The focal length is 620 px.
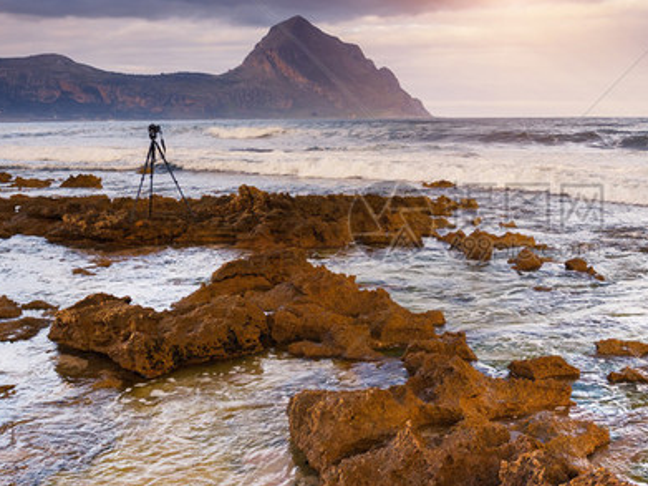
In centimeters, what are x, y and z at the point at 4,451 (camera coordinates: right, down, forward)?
(-199, 136, 476)

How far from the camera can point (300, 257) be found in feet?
30.1

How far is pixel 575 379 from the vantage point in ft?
16.6

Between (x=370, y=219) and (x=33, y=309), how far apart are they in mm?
6736

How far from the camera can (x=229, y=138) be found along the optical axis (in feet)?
186

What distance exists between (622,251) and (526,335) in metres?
4.77

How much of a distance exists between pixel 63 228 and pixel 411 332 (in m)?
8.89

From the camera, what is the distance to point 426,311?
24.1 ft

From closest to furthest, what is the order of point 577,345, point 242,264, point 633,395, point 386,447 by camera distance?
1. point 386,447
2. point 633,395
3. point 577,345
4. point 242,264

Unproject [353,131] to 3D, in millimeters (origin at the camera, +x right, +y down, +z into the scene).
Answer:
(3362, -11039, 62649)

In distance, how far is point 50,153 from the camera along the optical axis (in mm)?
39225

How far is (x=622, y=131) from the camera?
46578 millimetres

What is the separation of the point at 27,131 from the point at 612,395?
76.8m

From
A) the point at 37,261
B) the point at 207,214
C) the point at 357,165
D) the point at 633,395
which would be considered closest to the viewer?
the point at 633,395

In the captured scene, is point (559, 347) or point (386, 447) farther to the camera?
point (559, 347)

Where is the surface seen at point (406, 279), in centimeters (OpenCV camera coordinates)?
(126, 54, 914)

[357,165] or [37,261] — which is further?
[357,165]

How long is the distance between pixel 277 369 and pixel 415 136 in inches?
1744

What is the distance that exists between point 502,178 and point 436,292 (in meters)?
14.9

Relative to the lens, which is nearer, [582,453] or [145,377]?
[582,453]

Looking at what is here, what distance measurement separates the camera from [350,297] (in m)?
7.19

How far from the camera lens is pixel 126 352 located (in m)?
6.01

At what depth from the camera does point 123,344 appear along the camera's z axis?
20.1 ft
